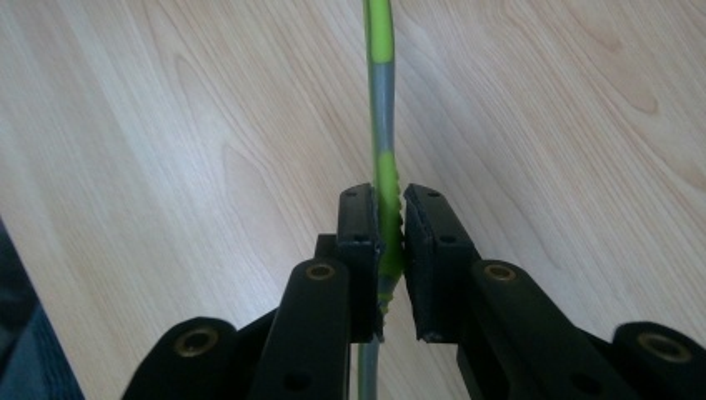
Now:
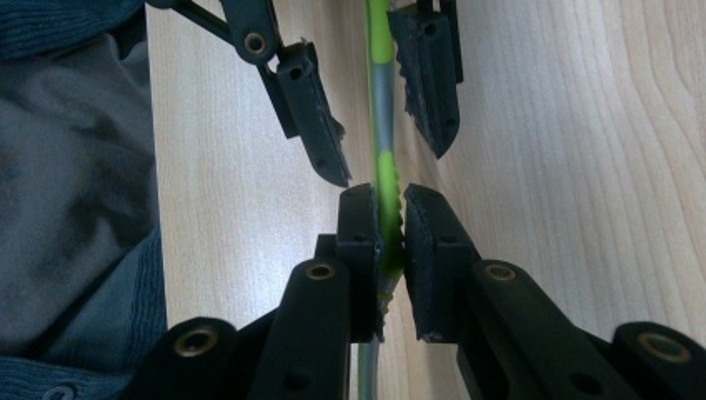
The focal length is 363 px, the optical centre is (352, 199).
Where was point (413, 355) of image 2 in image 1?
hidden
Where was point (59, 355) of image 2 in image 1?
out of view
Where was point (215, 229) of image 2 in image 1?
[88, 274]
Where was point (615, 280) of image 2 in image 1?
[420, 184]
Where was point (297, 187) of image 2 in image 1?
[147, 211]
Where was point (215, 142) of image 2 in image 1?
[60, 200]
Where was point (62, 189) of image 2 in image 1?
out of view
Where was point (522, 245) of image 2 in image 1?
[343, 186]
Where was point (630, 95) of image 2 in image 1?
hidden
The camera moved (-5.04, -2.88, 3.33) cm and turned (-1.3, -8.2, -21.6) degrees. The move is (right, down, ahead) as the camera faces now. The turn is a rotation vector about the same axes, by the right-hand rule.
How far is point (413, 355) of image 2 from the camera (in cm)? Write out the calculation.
In image 1: hidden, so can't triangulate
Depth ≈ 16.6 cm
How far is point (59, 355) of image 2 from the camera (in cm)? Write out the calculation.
In image 1: out of view, so can't triangulate
Depth ≈ 20.6 cm
